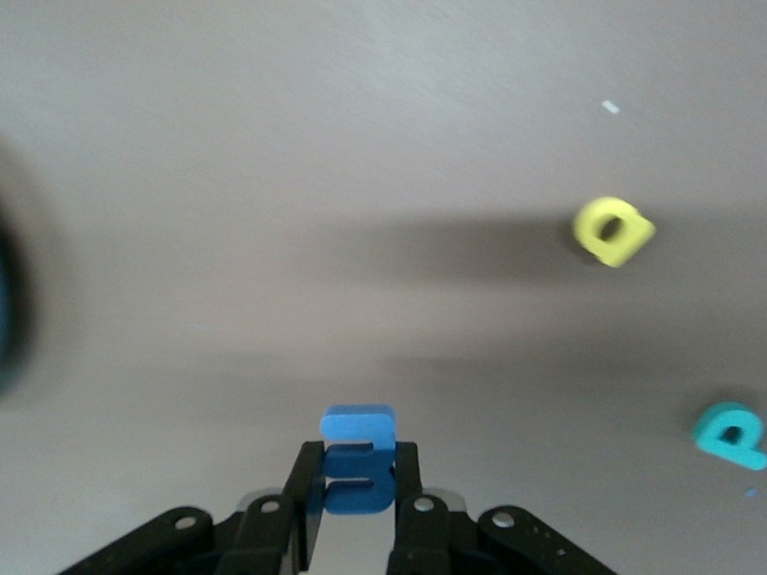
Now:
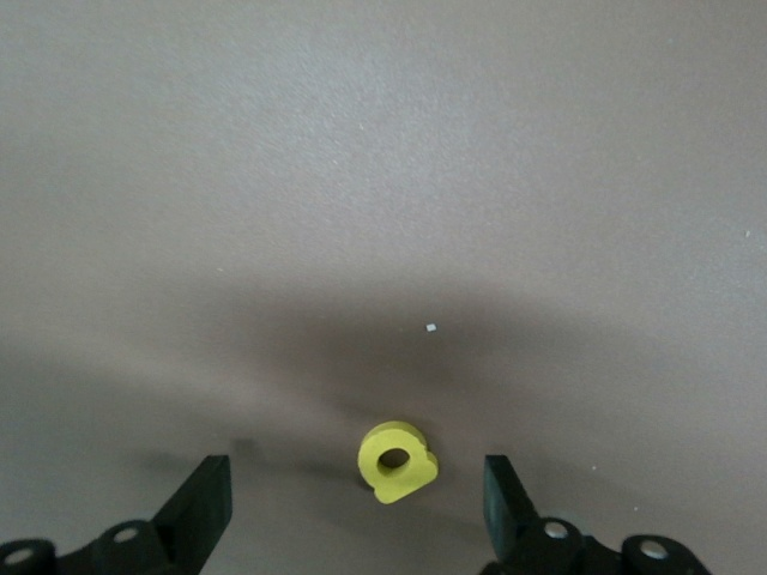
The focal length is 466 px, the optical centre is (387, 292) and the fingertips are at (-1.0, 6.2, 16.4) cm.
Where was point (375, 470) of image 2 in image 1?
[594, 239]
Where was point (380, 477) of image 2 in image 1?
[602, 244]
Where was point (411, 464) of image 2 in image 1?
[628, 227]
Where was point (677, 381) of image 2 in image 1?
out of view
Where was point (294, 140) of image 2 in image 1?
out of view
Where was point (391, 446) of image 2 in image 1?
[603, 215]
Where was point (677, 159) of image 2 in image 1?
out of view
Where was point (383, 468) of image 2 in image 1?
[602, 237]
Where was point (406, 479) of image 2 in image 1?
[628, 242]
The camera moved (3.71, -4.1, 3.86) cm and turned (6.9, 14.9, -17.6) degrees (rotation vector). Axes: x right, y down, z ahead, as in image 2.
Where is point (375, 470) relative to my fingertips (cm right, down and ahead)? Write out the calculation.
Match in image 1: (594, 239)
Lens distortion: small
Without the rotation = (594, 239) rotated by (-6.9, -14.9, 17.6) degrees = (460, 339)
Parallax in y = 339 − 470 = -131 px
Pixels from centre = 339 − 292 = 47 px
Depth = (focal length × move down − pixels from centre × move ahead) / parallax = (466 × (-4.1) − 47 × 3.86) / (-131) = (-1910.6 − 181.42) / (-131) = -2092.02 / (-131) = 16.0 cm
Right of the camera = (x − centre x) × depth / focal length = (375 − 387) × 16.0 / 466 = -0.4 cm
Down from the camera = (y − centre y) × depth / focal length = (470 − 292) × 16.0 / 466 = 6.1 cm
Offset = (right, down, depth) − fingertips = (-0.4, 6.1, 16.0) − (-1.0, 6.2, 16.4) = (0.6, -0.1, -0.4) cm
Would the fingertips close on that exact spot? yes
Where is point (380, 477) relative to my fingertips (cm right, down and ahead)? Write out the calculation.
Match in image 1: (602, 244)
Lens distortion: small
Without the rotation = (602, 244) rotated by (-6.9, -14.9, 17.6) degrees = (466, 346)
Parallax in y = 346 − 477 = -131 px
Pixels from centre = 346 − 292 = 54 px
Depth = (focal length × move down − pixels from centre × move ahead) / parallax = (466 × (-4.1) − 54 × 3.86) / (-131) = (-1910.6 − 208.44) / (-131) = -2119.04 / (-131) = 16.2 cm
Right of the camera = (x − centre x) × depth / focal length = (380 − 387) × 16.2 / 466 = -0.2 cm
Down from the camera = (y − centre y) × depth / focal length = (477 − 292) × 16.2 / 466 = 6.4 cm
Offset = (right, down, depth) − fingertips = (-0.2, 6.4, 16.2) − (-1.0, 6.2, 16.4) = (0.8, 0.2, -0.2) cm
Would the fingertips close on that exact spot? yes
